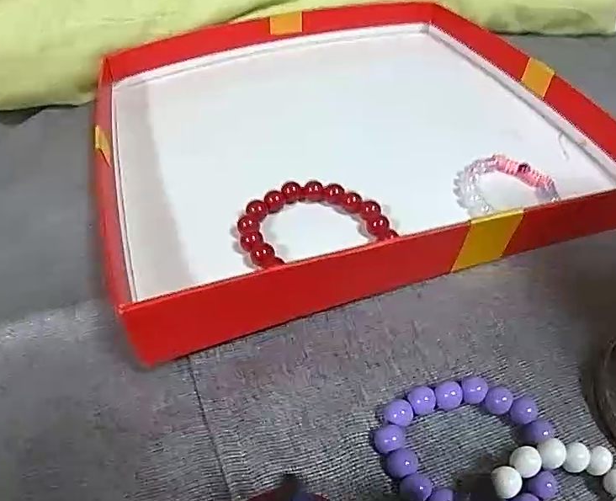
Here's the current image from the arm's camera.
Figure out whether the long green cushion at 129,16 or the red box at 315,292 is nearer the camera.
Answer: red box
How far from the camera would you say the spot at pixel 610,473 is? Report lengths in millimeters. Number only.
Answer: 128
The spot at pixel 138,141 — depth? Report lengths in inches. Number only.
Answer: 11.2
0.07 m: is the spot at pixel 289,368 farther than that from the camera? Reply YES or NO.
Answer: YES
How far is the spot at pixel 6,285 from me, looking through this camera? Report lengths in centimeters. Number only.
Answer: 21.4
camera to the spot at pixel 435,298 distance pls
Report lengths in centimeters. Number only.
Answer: 19.3
